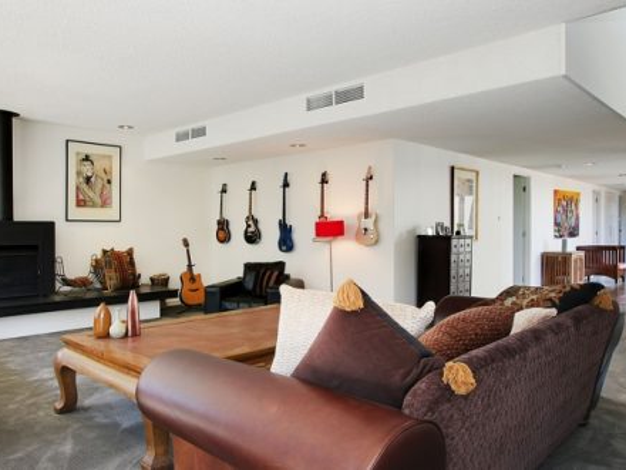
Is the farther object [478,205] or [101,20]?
[478,205]

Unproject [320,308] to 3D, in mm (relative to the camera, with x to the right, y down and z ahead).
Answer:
(25, 254, 1785)

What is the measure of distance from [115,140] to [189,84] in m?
2.64

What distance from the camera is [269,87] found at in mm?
4560

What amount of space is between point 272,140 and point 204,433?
14.3 ft

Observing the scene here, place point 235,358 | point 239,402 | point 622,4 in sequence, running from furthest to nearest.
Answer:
point 622,4 → point 235,358 → point 239,402

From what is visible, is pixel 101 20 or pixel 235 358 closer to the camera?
pixel 235 358

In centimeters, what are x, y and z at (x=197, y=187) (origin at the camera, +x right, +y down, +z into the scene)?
(-171, -70, 750)

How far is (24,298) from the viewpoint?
17.7 feet

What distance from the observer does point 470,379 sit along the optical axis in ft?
4.45

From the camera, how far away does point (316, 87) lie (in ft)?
15.1

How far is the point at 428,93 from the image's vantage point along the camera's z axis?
154 inches

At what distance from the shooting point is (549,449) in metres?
2.21

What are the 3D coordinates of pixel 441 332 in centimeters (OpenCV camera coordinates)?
(43, 33, 174)

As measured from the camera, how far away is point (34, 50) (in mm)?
3548

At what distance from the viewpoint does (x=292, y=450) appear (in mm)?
1182

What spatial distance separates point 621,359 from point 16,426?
447 cm

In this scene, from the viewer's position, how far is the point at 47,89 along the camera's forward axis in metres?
4.48

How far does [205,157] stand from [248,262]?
1.49 m

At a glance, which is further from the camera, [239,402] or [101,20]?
[101,20]

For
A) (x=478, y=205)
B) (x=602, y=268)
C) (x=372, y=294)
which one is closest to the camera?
(x=372, y=294)

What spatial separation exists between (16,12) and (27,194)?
3.37 m

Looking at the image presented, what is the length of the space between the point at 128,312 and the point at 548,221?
828 cm
